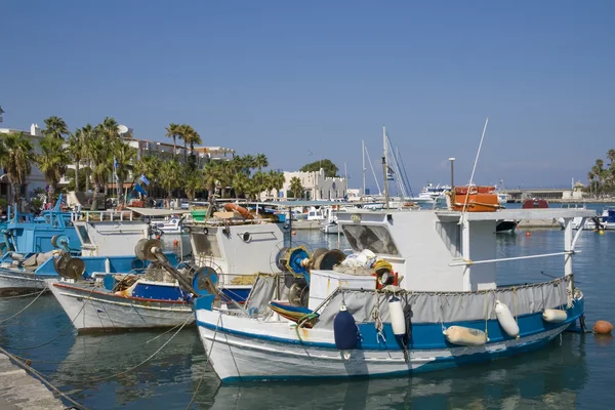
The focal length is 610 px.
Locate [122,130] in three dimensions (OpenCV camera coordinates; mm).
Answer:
(-21499, -8635, 70312)

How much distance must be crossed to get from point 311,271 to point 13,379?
6.07m

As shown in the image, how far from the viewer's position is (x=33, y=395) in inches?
386

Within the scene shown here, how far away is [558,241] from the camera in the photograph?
52.8 m

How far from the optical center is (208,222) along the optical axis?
1855 cm

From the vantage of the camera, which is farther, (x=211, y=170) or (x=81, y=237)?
(x=211, y=170)

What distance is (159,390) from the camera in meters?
12.9

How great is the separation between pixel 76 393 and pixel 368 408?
6144mm

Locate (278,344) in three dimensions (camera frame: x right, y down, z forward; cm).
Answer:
(-57, 271, 1172)

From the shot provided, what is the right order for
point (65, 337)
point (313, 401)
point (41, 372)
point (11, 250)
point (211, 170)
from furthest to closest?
point (211, 170)
point (11, 250)
point (65, 337)
point (41, 372)
point (313, 401)

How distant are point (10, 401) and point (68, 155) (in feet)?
150

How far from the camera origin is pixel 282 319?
12562mm

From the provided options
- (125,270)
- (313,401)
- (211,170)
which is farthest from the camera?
(211,170)

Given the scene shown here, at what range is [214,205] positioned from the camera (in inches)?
783

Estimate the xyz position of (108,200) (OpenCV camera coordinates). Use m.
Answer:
(-16.77, -0.39, 50.91)

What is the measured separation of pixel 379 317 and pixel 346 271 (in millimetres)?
1407

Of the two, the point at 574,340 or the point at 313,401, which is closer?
the point at 313,401

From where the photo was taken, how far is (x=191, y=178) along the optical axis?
222 feet

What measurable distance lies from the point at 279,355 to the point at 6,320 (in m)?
13.1

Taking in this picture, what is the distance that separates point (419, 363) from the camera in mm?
12531

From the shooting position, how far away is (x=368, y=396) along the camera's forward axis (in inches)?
466

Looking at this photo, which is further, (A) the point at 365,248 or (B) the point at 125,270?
(B) the point at 125,270

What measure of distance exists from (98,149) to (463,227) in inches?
1706
